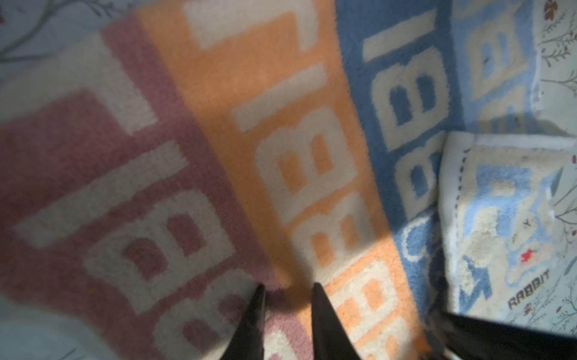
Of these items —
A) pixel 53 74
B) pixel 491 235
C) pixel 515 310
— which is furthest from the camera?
pixel 515 310

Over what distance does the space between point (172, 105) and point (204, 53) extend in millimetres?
20

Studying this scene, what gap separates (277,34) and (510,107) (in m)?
0.138

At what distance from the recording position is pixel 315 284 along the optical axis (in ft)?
0.299

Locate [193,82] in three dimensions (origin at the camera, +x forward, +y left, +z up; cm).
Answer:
(6.9, 3.3, 3.1)

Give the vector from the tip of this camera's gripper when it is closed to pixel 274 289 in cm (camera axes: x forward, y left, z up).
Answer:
(0.0, 0.6, 0.3)

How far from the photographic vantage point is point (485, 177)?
0.112 meters

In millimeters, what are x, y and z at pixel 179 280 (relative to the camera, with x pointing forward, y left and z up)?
(82, 44, -38)

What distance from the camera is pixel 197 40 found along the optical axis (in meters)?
0.067

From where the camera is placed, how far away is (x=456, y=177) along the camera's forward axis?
0.353 feet

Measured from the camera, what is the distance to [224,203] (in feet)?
0.268

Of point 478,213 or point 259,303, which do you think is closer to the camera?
point 259,303

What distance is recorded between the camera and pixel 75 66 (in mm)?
62

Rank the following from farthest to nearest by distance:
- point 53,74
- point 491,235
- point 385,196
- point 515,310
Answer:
1. point 515,310
2. point 491,235
3. point 385,196
4. point 53,74

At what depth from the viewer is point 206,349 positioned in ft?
0.294

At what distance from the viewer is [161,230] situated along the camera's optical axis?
77 millimetres

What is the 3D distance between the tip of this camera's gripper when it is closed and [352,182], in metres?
0.059

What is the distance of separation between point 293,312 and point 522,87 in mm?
172

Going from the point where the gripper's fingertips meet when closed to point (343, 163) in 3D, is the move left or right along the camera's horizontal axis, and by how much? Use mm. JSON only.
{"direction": "right", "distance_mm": 26}

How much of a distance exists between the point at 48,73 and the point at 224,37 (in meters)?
0.053

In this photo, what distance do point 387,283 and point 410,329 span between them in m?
0.040

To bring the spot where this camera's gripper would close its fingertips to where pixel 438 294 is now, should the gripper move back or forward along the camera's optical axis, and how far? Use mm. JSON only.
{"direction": "forward", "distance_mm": 33}

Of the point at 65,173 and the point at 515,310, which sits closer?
the point at 65,173

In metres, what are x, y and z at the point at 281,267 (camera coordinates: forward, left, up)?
(0.094, 0.003, -0.038)

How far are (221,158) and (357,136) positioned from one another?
0.059 metres

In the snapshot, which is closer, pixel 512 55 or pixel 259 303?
pixel 259 303

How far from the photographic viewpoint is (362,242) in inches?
4.10
